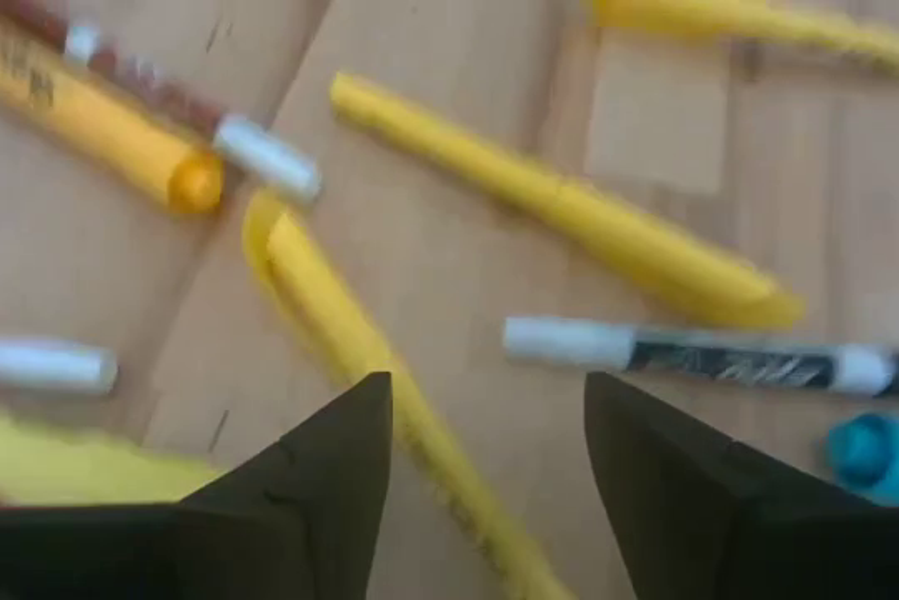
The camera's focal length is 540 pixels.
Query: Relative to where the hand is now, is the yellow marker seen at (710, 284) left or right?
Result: Right
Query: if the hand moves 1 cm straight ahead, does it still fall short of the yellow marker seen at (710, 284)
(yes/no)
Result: Yes
